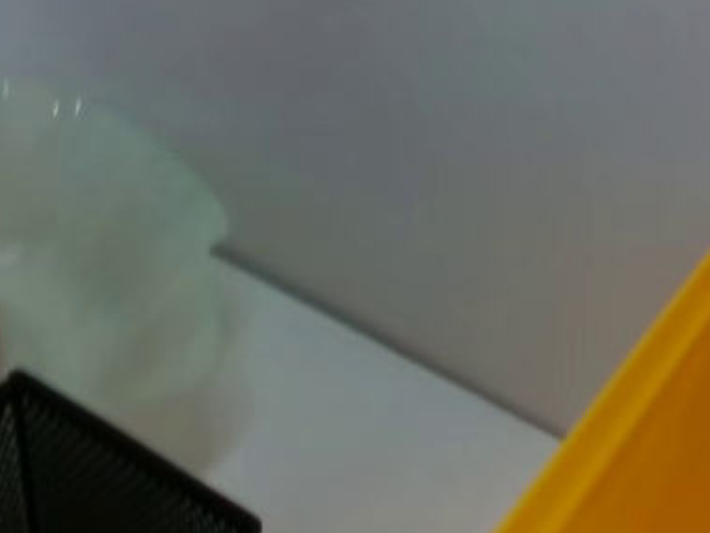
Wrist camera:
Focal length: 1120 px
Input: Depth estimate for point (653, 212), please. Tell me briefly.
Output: Roughly 13.5 inches from the viewpoint.
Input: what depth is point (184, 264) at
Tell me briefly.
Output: 16.1 inches from the camera.
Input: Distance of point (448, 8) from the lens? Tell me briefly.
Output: It's about 13.6 inches away.
